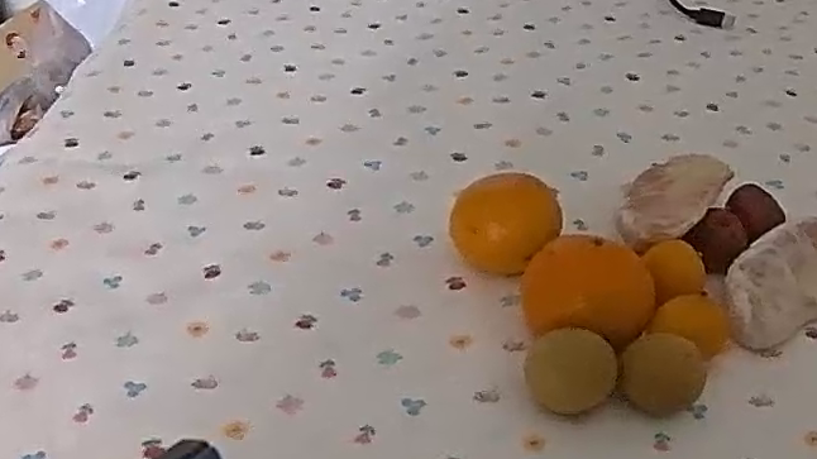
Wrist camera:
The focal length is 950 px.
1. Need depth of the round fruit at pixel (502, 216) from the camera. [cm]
about 32.6 centimeters
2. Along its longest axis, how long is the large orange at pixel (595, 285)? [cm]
about 4.2 centimeters
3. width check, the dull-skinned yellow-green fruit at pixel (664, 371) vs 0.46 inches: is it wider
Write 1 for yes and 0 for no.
1
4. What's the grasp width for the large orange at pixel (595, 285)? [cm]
about 2.9 centimeters
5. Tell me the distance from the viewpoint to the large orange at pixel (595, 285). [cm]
about 29.4 centimeters
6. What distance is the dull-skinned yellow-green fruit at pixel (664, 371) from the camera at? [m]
about 0.283 meters
